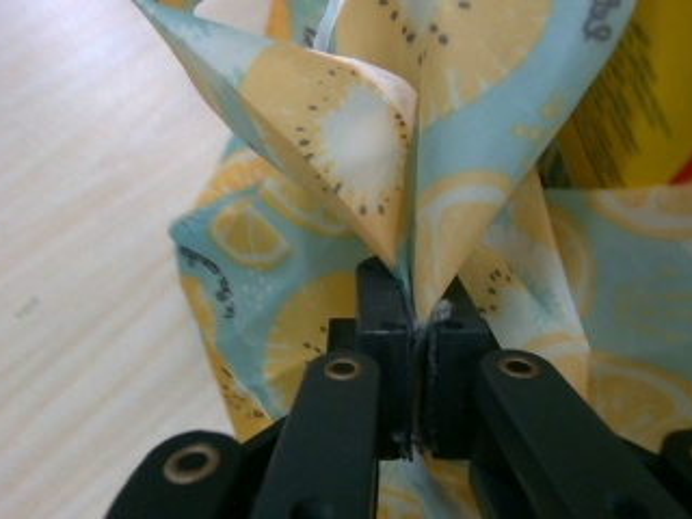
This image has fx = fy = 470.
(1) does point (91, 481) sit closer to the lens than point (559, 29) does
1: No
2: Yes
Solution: 1: No
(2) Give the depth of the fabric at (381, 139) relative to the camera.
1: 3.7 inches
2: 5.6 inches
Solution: 1: 3.7 inches
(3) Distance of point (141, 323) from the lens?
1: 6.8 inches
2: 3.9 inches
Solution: 1: 6.8 inches
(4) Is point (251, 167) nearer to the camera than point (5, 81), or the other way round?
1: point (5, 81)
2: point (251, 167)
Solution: 2: point (251, 167)
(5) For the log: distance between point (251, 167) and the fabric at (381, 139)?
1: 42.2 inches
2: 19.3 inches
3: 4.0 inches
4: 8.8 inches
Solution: 3: 4.0 inches
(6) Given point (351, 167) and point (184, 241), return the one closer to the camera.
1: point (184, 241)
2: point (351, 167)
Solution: 2: point (351, 167)
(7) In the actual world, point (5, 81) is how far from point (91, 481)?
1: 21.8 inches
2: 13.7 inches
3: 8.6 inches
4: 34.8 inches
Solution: 3: 8.6 inches
